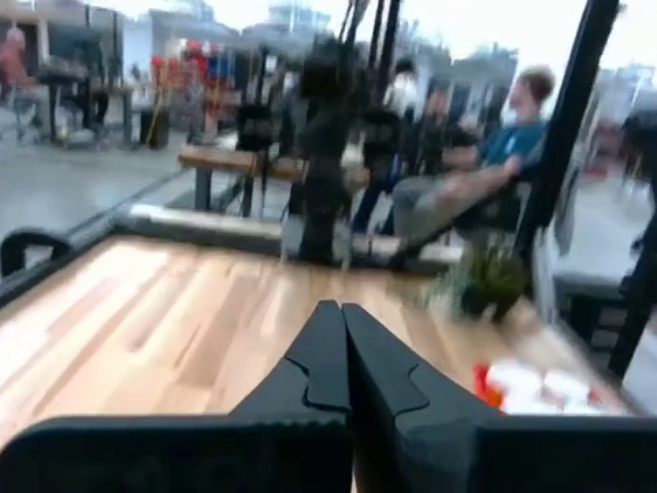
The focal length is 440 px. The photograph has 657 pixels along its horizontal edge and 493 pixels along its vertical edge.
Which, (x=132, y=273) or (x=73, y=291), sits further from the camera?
(x=132, y=273)

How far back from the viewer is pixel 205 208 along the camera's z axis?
193.0 centimetres

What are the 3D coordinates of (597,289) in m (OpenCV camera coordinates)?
(0.472, 0.076, 0.801)

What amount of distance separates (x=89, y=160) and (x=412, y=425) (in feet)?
19.344

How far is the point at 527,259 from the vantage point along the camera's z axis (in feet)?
2.525

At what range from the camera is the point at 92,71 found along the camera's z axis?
445.9 cm

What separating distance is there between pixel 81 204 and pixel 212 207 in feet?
8.046

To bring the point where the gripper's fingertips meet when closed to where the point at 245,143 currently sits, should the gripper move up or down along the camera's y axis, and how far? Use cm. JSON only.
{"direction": "up", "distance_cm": 14.5}

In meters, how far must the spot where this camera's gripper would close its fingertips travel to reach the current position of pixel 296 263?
0.672

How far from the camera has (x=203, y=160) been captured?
73.48 inches

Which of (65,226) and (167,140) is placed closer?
(65,226)

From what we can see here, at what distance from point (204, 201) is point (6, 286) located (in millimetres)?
1442

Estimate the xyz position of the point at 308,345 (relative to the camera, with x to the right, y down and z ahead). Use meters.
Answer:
(-0.004, 0.018, 0.080)

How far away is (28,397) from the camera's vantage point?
37.8 centimetres

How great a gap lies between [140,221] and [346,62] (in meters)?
0.519

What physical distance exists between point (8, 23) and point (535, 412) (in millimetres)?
5475

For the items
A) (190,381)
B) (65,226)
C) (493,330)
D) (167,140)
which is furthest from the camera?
(167,140)

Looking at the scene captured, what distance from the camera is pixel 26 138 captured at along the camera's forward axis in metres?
4.533

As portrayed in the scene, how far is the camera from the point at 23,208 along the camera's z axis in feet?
11.542

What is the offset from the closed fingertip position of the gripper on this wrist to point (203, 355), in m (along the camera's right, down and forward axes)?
(-0.143, 0.100, 0.372)

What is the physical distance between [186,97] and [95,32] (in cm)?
118.5

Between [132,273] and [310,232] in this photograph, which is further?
[310,232]

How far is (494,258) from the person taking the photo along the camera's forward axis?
63.0 cm

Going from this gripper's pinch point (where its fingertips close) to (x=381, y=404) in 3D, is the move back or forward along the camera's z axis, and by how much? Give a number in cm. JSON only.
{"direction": "back", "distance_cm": 4.0}

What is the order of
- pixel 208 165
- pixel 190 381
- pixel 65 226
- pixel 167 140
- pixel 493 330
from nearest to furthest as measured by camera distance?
pixel 190 381 < pixel 493 330 < pixel 208 165 < pixel 65 226 < pixel 167 140

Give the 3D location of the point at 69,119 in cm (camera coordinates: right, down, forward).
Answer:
(-277.6, -135.7, 457.5)

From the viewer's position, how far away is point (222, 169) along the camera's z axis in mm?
1875
